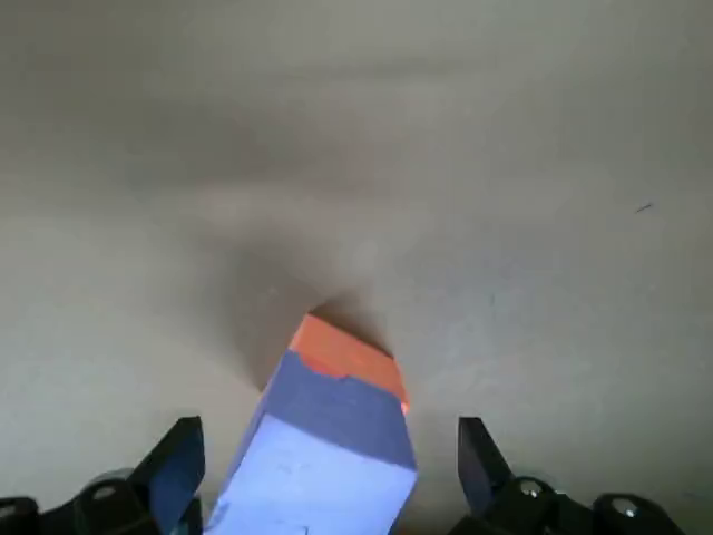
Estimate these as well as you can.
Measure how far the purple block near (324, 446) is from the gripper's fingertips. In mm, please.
19 mm, roughly.

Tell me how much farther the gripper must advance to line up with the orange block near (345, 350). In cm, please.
7.6 cm more.

